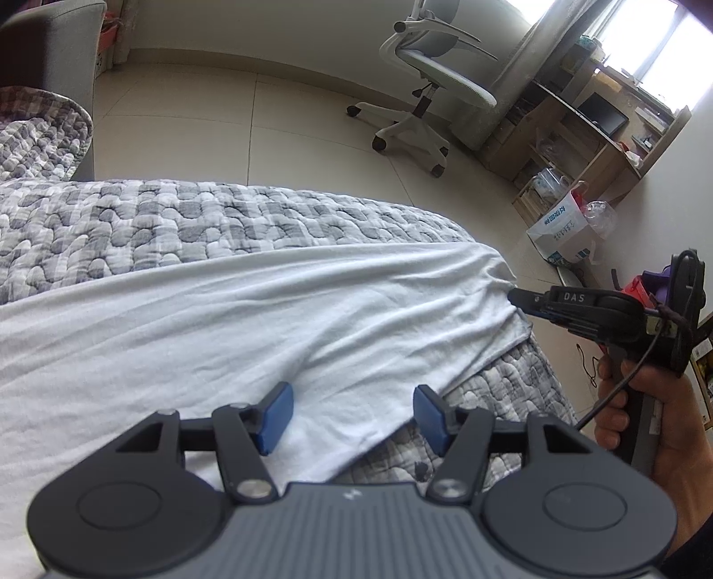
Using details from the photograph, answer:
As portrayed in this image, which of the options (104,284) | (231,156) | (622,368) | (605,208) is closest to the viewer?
(104,284)

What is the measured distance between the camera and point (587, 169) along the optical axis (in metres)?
1.239

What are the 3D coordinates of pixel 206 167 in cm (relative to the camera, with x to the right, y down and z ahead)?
(-42.5, -43.5, 85.4)

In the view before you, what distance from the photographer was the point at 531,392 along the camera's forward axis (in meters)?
0.242

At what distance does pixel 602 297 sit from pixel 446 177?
1.463m

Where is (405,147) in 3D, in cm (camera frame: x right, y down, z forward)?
(27.1, -81.7, 147.5)

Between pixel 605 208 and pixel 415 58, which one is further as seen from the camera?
pixel 605 208

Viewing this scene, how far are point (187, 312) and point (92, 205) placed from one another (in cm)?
12.5

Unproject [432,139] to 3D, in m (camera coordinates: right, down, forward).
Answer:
(0.404, -0.867, 1.454)

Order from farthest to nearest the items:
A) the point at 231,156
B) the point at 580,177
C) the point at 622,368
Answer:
the point at 580,177 → the point at 231,156 → the point at 622,368

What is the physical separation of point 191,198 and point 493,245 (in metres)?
1.284

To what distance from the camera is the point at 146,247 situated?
175 millimetres

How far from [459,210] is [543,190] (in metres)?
0.650

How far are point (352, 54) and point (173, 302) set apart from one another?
1971 millimetres

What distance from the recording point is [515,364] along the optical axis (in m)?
0.252

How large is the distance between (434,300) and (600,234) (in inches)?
60.21

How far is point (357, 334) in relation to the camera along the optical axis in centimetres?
19.4

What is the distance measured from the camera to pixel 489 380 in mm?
228

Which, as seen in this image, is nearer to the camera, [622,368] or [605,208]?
[622,368]

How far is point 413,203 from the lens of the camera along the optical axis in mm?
1172

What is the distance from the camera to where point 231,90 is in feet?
3.964

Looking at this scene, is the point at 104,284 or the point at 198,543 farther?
the point at 104,284

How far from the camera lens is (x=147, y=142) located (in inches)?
32.34
